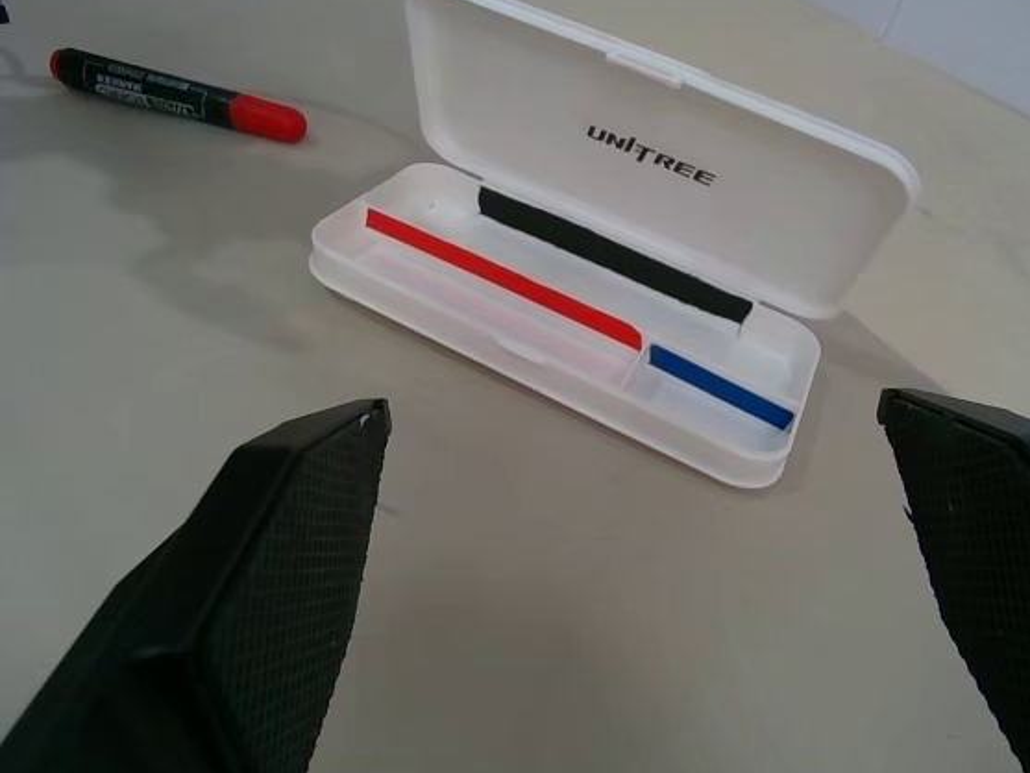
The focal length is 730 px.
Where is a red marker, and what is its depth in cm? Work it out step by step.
Location: (176, 91)
Endpoints: (50, 64), (306, 130)
Span in pixels = sqrt((306 - 50)**2 + (130 - 64)**2) = 264 px
Real span ~ 12.5 cm
Depth = focal length * real span / span in pixels = 730 * 12.5 / 264 = 34.6 cm
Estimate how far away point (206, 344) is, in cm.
24.7
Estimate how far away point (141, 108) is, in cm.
35.1
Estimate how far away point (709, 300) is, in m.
0.298
